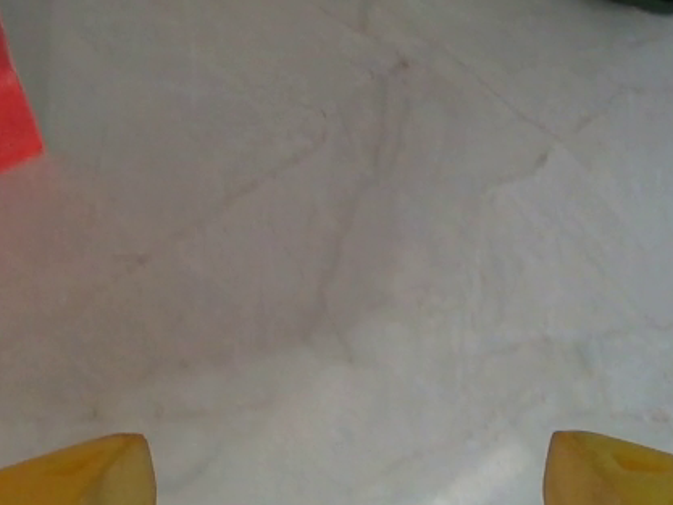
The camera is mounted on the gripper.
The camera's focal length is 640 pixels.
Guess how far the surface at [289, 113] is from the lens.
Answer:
0.179 metres or so.
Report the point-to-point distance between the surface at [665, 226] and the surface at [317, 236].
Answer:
I get 0.124 metres.
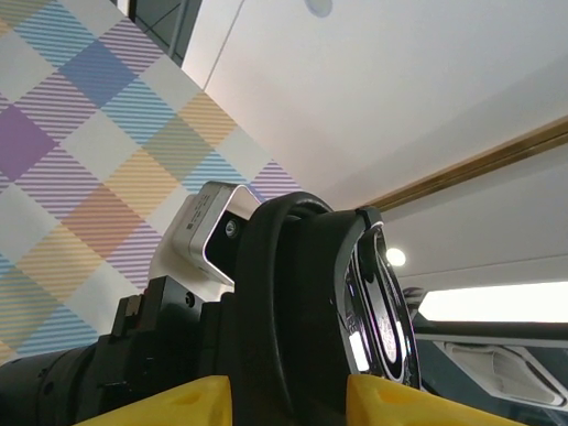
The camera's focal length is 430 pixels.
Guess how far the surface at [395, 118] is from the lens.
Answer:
1.963 metres or so.
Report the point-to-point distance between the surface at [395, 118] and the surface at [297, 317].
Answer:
I get 1.981 metres.
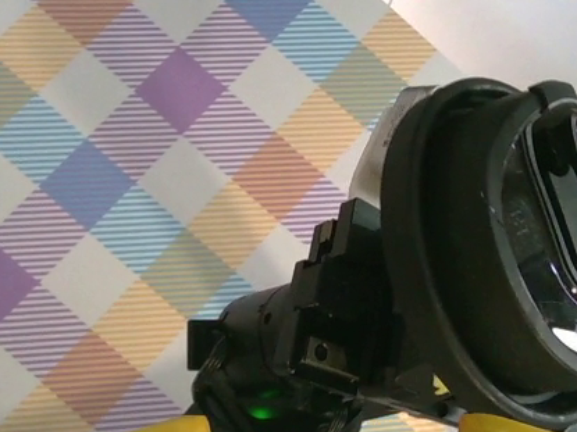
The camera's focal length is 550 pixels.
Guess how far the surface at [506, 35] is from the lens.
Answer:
2.132 metres or so.
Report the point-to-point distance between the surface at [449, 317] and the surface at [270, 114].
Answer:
I get 0.671 metres.
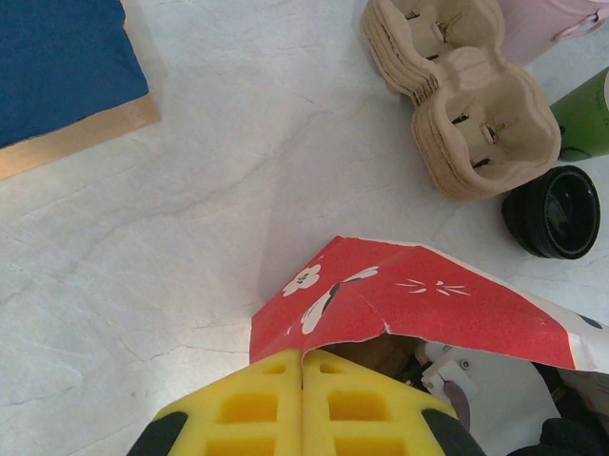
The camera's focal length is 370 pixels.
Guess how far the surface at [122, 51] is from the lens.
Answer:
0.293 metres or so.
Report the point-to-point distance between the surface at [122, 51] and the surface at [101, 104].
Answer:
I get 0.048 metres.
